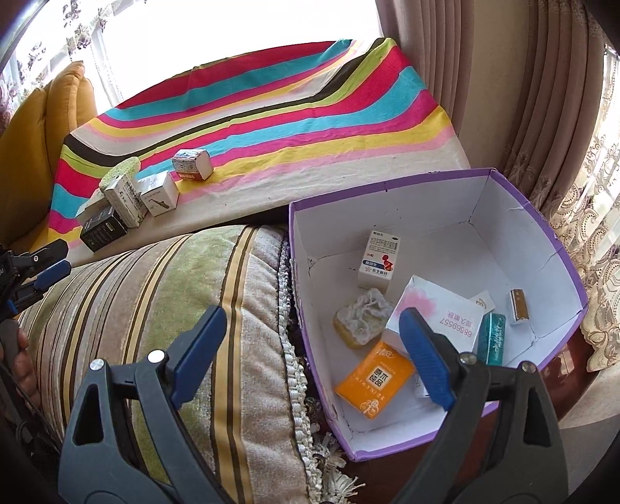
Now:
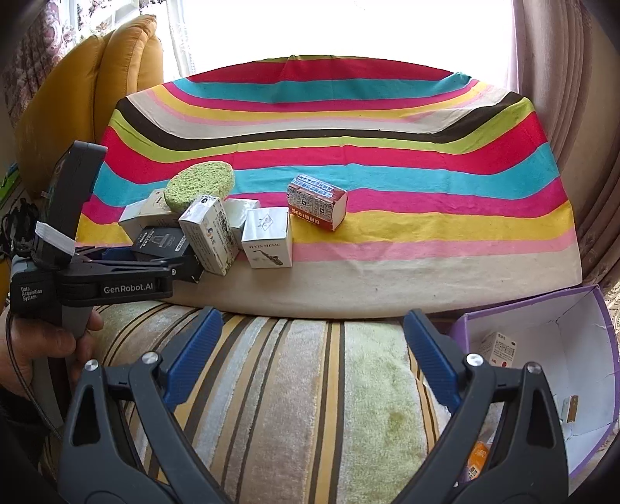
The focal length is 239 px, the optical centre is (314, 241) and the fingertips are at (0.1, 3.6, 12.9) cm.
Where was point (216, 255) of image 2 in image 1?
[129, 211]
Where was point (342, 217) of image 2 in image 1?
[211, 169]
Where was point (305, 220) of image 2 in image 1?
[187, 178]
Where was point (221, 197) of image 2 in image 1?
[128, 174]
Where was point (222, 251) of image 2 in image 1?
[133, 208]
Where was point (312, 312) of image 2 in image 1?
[183, 229]
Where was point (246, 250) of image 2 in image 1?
[144, 202]
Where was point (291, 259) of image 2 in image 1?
[175, 203]
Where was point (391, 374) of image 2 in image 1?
[213, 243]
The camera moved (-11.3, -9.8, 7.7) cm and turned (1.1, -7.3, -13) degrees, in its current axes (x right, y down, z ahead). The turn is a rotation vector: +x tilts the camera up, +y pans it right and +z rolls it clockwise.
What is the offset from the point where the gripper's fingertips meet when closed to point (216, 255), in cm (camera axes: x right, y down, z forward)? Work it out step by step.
Match in image 1: (129, 211)
Lens distortion: too large to triangulate
Depth ≈ 19.5 cm
Right of the camera ≈ -8.5 cm
Down from the camera ≈ 1.3 cm
From the fingertips = (right, down, depth) - fingertips = (-8.5, 1.3, 19.5) - (0.1, 3.6, 12.9) = (-8.6, -2.3, 6.6) cm
Between the fingers? no
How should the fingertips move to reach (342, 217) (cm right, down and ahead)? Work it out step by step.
Match in image 1: (211, 169)
Lens distortion: too large to triangulate
Depth ≈ 25.1 cm
Right of the camera = (x - centre x) · depth / focal length = (342 - 314) · 25.1 / 239 = 2.9 cm
Down from the camera = (y - centre y) · depth / focal length = (217 - 241) · 25.1 / 239 = -2.5 cm
From the fingertips = (right, down, depth) - fingertips = (2.9, -2.5, 25.1) - (0.1, 3.6, 12.9) = (2.8, -6.1, 12.2) cm
Between the fingers? no
